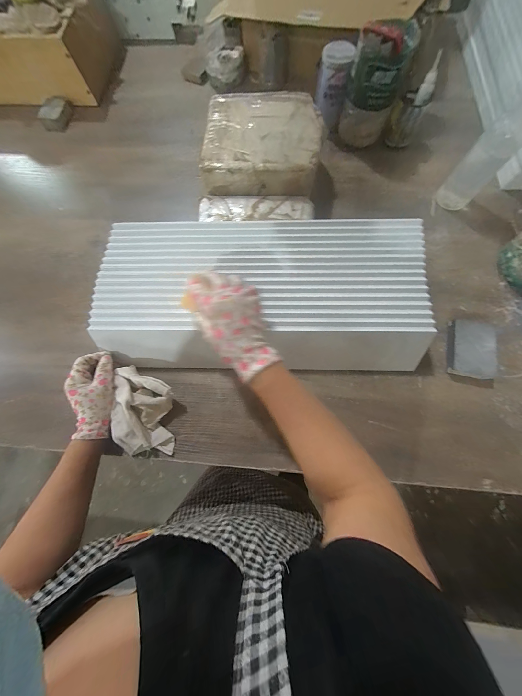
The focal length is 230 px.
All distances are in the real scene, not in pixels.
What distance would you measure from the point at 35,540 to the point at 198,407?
261mm

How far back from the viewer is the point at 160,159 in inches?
22.65

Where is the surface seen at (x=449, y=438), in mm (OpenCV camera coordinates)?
(320, 154, 397)

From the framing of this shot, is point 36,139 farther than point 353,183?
Yes

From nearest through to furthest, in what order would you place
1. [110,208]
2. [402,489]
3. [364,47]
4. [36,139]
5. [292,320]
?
1. [292,320]
2. [364,47]
3. [110,208]
4. [36,139]
5. [402,489]

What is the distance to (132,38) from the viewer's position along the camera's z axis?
26.19 inches

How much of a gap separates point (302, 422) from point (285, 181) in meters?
0.44

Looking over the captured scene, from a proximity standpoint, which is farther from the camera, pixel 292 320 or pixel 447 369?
pixel 447 369

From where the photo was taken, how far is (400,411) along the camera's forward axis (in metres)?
0.41

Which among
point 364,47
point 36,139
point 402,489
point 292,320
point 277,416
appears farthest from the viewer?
point 402,489

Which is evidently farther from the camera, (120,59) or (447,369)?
(120,59)

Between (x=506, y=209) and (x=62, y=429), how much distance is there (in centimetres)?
100.6

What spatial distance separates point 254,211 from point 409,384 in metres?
0.43

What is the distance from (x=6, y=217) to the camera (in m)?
0.59

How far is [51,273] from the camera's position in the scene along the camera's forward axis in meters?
0.51

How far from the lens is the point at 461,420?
0.40 meters

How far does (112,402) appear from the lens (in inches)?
15.55

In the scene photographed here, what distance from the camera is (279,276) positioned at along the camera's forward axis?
40.0cm

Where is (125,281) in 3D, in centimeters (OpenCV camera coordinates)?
(-23.8, -11.6, 40.9)

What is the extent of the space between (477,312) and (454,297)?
0.05 metres

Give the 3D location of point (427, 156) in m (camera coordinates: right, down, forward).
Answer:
(0.387, -0.445, 0.543)

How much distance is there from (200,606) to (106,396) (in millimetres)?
333

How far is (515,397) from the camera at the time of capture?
409mm
